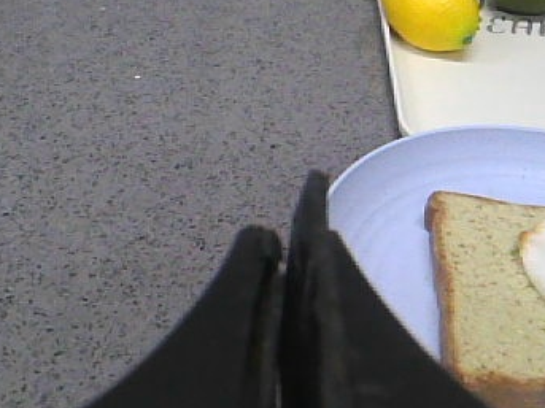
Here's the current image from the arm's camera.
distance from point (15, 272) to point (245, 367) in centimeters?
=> 29.9
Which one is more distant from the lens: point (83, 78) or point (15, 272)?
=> point (83, 78)
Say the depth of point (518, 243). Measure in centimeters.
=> 35.2
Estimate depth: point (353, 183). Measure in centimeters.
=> 37.8
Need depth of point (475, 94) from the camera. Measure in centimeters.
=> 50.3
